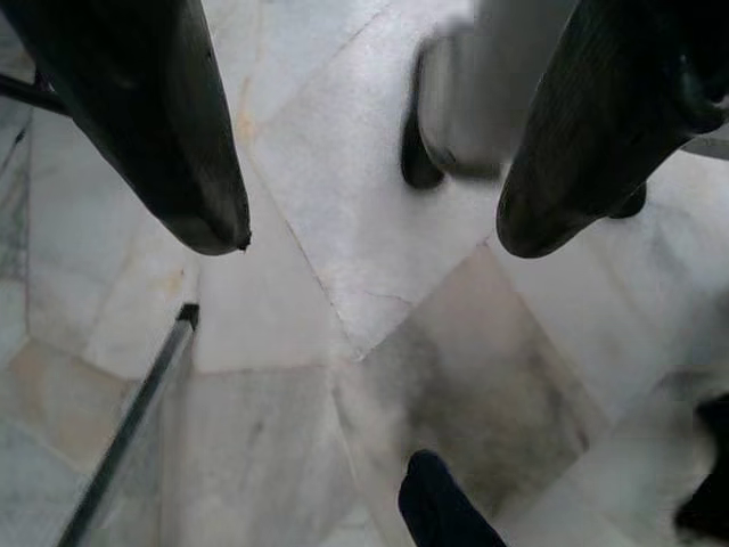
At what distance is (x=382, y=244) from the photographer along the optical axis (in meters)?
0.594

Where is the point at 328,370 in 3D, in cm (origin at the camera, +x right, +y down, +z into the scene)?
(-4.7, 11.8, 60.4)

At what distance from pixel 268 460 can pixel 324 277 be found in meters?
0.259

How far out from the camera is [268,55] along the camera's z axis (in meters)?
0.586

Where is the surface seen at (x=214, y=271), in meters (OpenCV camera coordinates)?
(-0.197, -0.014, 0.601)

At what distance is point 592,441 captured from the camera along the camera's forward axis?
0.594 metres

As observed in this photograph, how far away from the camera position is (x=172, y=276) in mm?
603

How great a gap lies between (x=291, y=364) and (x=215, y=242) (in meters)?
0.525

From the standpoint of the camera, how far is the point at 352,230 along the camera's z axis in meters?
0.594

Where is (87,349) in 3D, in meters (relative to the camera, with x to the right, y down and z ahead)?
(-0.374, 0.091, 0.611)

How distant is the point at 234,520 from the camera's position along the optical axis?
0.617 meters

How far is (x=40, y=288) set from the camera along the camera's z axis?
0.611m

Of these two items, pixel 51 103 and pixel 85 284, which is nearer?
pixel 51 103

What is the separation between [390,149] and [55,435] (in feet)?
1.949

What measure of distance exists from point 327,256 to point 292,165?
12.7 cm

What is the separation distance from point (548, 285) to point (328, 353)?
30.1cm

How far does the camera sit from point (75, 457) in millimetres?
617

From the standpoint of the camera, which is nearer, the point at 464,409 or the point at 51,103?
the point at 51,103

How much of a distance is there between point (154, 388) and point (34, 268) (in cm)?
24.7

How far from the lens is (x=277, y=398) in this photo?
60.7cm
